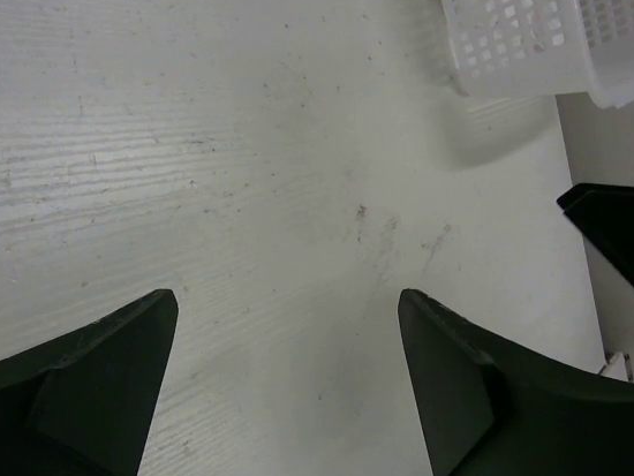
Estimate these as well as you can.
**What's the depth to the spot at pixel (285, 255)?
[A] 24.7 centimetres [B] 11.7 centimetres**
[A]

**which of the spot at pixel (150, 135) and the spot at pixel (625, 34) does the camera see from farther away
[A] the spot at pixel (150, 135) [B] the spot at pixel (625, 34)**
[B]

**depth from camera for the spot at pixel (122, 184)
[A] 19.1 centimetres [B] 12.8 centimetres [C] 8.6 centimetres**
[A]

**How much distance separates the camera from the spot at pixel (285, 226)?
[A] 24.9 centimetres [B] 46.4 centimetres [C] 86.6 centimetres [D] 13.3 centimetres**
[A]

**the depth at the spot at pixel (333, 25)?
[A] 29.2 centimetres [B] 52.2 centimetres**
[A]

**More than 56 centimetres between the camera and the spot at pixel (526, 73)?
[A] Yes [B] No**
[B]

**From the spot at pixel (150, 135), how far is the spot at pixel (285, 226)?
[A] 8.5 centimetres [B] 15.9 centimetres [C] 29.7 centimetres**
[A]

